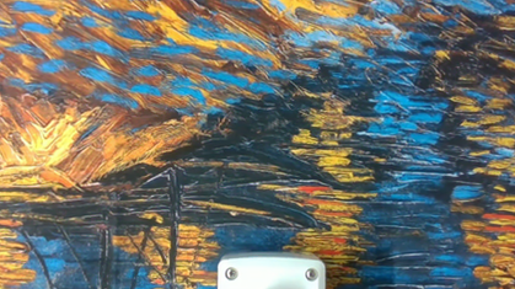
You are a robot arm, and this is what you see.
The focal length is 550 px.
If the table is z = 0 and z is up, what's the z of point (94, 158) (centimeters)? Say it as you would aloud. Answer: zero centimetres
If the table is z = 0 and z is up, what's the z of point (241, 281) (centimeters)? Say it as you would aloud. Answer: seven centimetres
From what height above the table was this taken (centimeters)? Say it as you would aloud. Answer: forty-two centimetres
